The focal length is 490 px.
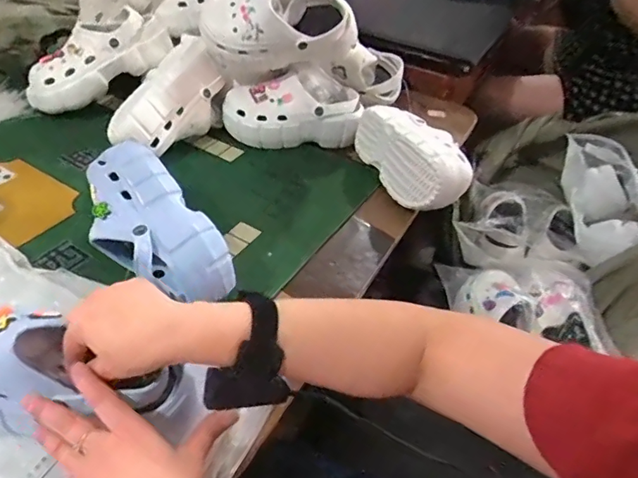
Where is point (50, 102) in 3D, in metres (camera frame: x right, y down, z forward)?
(-0.501, -0.255, 0.900)

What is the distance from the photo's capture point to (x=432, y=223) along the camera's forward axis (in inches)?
47.16

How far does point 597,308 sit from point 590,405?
0.64 m

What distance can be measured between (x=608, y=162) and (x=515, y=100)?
498 mm

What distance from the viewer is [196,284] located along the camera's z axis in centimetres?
54.3

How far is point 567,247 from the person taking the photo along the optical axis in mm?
981

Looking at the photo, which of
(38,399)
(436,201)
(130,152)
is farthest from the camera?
(436,201)

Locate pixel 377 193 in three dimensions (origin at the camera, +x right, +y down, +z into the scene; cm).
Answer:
(9.7, -7.6, 80.6)

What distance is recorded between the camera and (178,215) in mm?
571

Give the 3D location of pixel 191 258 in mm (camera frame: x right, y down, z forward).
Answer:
(-143, 22, 540)

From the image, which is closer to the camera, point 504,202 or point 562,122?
point 504,202

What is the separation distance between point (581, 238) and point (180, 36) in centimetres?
89.0

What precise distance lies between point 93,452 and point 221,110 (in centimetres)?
67.6

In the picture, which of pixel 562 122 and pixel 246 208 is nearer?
pixel 246 208

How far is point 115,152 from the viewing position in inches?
25.28

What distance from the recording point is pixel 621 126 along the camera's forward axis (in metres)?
1.21

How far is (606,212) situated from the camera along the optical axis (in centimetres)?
100.8

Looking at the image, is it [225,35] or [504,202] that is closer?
[225,35]

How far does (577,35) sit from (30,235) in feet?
4.79

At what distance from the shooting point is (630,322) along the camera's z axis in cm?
81.8

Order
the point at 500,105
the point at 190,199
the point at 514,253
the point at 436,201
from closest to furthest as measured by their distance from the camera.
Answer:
the point at 436,201
the point at 190,199
the point at 514,253
the point at 500,105

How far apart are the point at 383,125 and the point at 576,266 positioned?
499mm

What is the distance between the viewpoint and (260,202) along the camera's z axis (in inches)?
31.01
